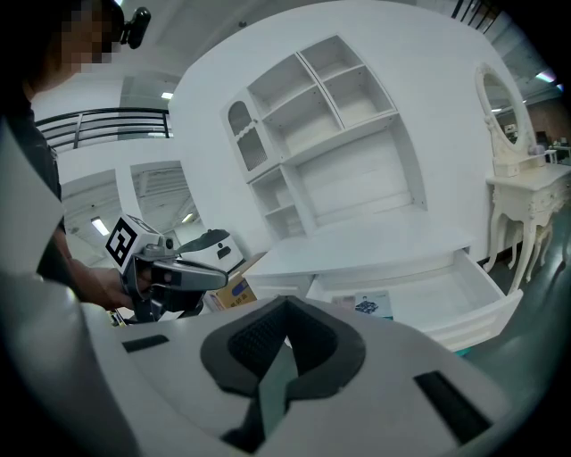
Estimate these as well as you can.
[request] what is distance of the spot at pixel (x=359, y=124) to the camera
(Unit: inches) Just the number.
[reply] 20.4
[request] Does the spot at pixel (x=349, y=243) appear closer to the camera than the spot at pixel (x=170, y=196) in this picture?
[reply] Yes
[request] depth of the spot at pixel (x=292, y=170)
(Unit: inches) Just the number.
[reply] 35.0
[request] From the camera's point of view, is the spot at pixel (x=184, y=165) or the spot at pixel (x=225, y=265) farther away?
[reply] spot at pixel (x=184, y=165)
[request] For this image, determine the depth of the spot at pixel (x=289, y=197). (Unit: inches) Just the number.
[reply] 43.1
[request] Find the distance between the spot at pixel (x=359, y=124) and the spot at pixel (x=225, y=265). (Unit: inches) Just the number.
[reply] 56.6
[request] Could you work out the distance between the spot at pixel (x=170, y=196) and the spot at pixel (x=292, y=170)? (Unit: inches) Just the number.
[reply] 151.8
